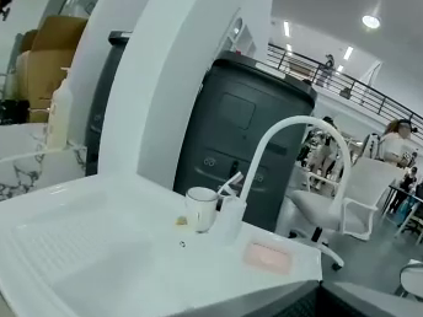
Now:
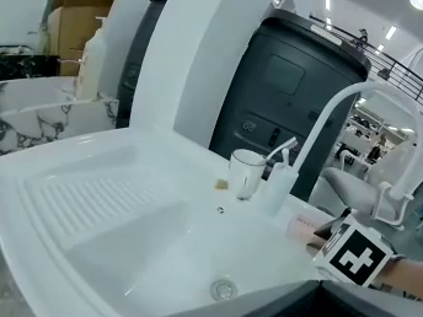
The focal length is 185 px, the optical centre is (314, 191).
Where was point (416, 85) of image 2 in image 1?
[376, 100]
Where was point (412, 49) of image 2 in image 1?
[370, 66]
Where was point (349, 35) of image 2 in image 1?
[311, 60]
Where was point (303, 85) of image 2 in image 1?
[255, 118]
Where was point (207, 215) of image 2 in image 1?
[171, 249]
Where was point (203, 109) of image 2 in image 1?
[164, 151]
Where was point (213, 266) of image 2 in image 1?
[181, 295]
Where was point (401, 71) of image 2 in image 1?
[361, 89]
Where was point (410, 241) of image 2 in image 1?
[390, 249]
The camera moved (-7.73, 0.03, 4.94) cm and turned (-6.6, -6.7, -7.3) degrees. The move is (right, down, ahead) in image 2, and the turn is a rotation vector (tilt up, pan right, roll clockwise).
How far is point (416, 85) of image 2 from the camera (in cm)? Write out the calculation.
In image 1: (376, 100)
Lens distortion: too large to triangulate
Depth by eye ≈ 501.2 cm
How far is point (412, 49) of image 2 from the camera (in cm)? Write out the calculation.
In image 1: (370, 66)
Lens distortion: too large to triangulate
Depth by eye ≈ 446.0 cm
